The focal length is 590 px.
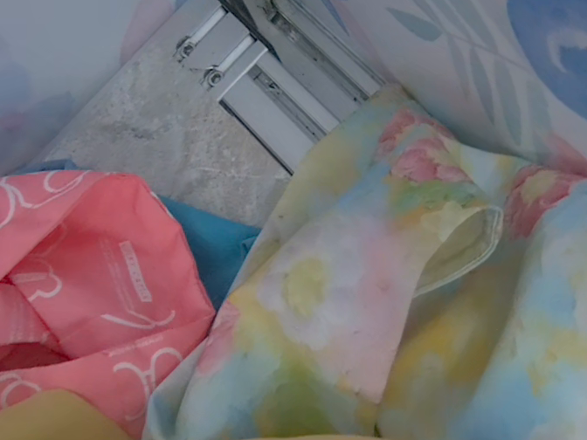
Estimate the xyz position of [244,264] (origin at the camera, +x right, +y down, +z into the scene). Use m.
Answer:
(-0.024, 0.023, 0.311)

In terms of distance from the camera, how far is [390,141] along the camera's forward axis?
1.030ft

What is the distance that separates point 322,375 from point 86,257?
0.140 meters

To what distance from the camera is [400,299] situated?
0.690 feet

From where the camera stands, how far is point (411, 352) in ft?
0.764

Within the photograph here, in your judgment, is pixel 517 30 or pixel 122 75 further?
pixel 122 75

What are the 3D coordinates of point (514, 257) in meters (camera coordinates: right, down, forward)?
(0.093, 0.015, 0.235)

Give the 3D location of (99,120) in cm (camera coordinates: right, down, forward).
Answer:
(-11.2, -5.3, 37.9)

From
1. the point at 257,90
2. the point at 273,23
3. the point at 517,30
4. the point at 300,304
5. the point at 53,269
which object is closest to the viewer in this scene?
the point at 517,30

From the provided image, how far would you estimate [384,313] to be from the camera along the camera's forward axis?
214mm

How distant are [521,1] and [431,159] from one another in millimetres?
69

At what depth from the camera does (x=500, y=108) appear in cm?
26.3

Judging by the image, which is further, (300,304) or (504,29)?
(300,304)

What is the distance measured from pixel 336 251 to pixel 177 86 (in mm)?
179

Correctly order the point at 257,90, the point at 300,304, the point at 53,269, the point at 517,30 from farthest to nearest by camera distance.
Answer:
the point at 257,90, the point at 53,269, the point at 300,304, the point at 517,30

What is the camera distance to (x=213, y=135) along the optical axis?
0.352 meters

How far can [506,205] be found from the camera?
26.2cm

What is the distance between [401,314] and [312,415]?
0.061m

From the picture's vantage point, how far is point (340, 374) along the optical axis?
224mm

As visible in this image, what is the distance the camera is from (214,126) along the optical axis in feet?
1.160

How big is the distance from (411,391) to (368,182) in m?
0.085

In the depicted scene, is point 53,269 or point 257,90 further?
point 257,90

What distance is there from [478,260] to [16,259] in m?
0.206
